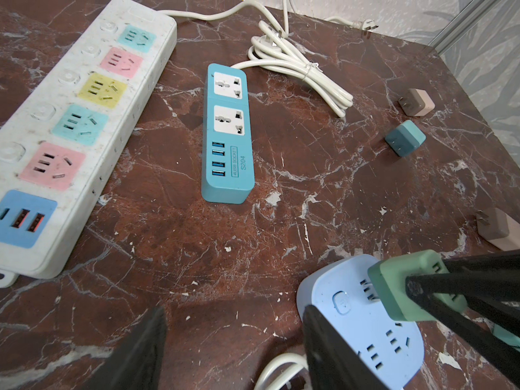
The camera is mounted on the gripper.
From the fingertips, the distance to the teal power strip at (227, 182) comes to 130 millimetres.
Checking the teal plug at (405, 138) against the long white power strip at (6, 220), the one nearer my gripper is the long white power strip.
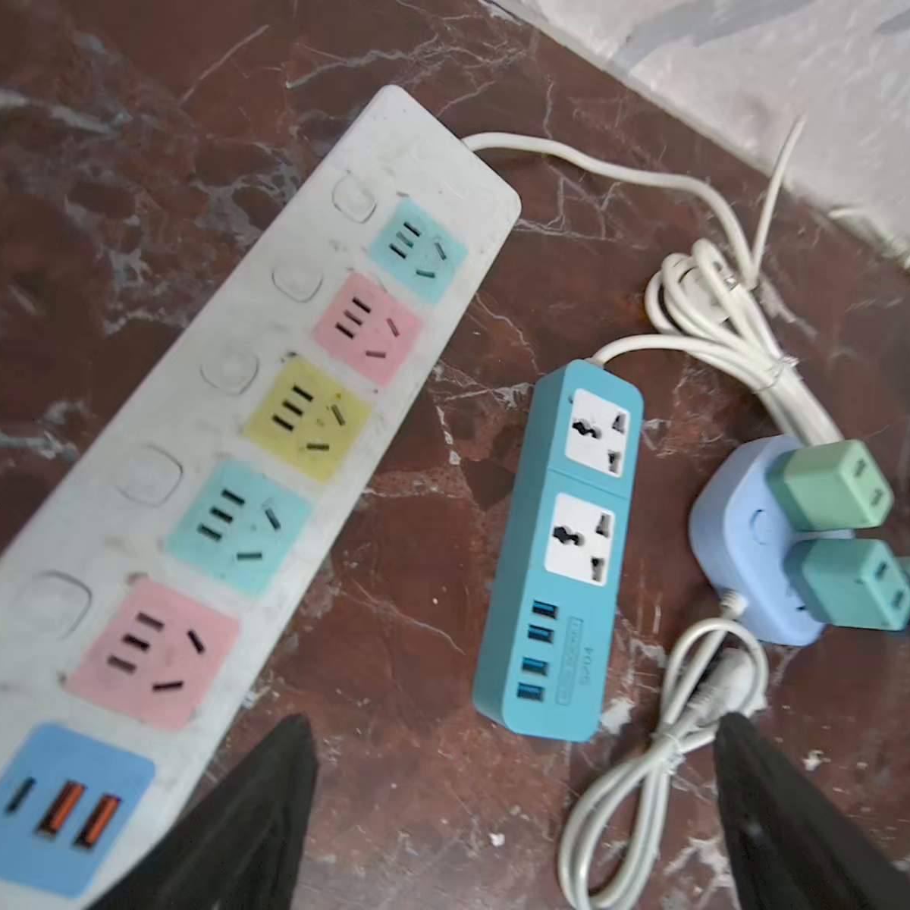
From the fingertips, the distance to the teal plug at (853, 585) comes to 242 millimetres.
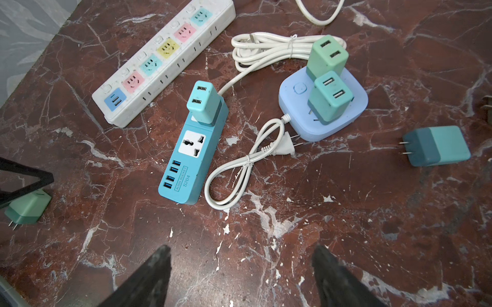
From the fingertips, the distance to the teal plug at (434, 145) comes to 261 millimetres.
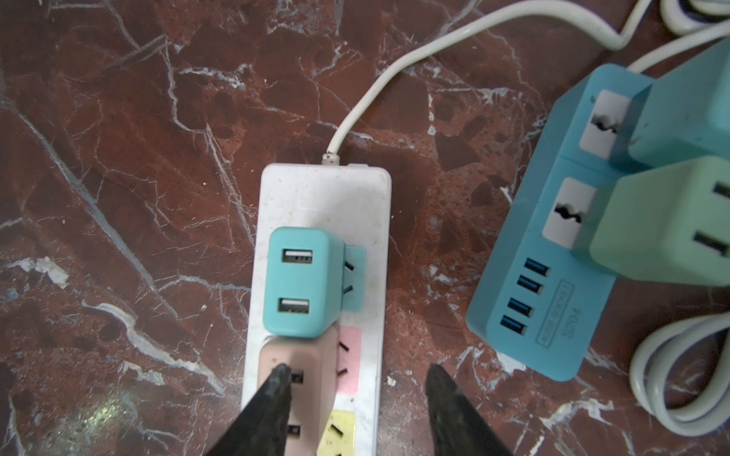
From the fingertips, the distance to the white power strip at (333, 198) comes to 88 millimetres.
